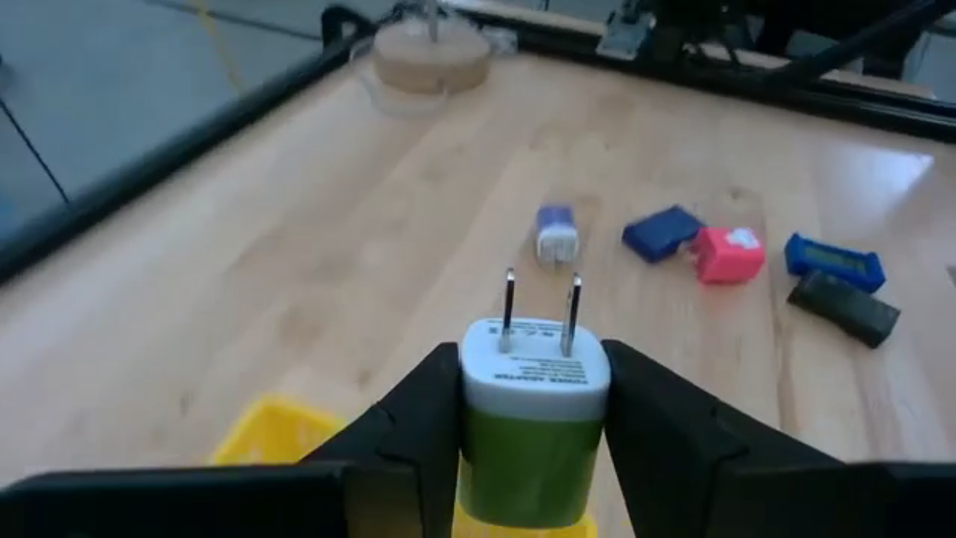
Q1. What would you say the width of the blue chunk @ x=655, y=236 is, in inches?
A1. 1.4 in

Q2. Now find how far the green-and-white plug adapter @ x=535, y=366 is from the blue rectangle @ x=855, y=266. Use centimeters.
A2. 38.6 cm

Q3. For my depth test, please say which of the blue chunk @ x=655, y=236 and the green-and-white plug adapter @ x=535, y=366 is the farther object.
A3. the blue chunk

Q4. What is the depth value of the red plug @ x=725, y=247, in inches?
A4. 13.5 in

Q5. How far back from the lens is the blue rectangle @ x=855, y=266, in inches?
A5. 14.3 in

